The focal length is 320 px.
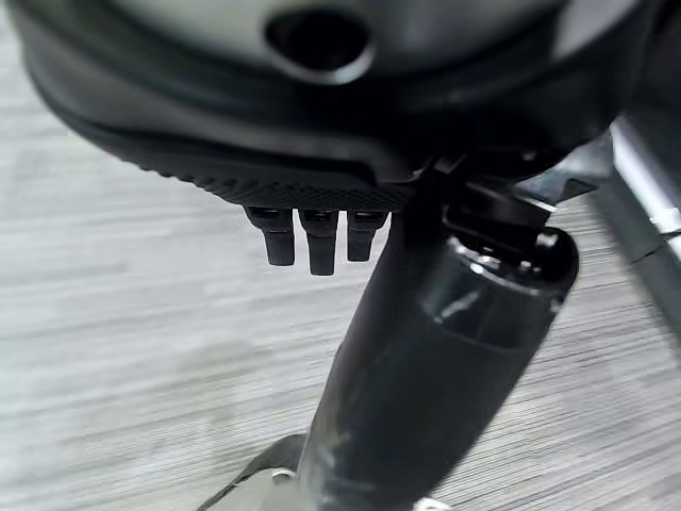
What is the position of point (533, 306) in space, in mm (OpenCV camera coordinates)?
(36, 7, 65)

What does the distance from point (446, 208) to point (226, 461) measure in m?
0.542

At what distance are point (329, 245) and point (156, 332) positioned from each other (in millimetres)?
487

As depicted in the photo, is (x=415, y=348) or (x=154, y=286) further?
(x=154, y=286)

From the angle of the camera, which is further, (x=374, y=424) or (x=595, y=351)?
(x=595, y=351)

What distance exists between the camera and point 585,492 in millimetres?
560

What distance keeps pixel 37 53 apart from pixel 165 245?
632mm

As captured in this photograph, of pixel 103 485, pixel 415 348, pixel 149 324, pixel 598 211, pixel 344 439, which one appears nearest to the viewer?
pixel 415 348

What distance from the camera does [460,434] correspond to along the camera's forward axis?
3.56 inches

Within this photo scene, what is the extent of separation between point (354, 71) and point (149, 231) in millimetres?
676

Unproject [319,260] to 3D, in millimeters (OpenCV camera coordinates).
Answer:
(-21, -6, 192)

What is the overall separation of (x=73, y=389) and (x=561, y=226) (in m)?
1.033

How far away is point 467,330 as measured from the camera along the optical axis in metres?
0.065

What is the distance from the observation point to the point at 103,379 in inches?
19.52

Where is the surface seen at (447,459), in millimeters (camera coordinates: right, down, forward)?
(31, 64, 110)

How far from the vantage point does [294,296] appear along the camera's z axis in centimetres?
58.8

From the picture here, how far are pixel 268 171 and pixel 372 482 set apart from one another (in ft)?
0.296

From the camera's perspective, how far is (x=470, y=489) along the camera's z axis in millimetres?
540

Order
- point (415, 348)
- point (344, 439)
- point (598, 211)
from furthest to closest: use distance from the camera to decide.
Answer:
1. point (598, 211)
2. point (344, 439)
3. point (415, 348)

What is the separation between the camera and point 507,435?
1.908 ft

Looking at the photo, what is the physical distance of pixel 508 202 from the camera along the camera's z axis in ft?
0.223

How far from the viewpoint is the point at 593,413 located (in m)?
0.619

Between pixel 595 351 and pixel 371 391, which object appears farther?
pixel 595 351
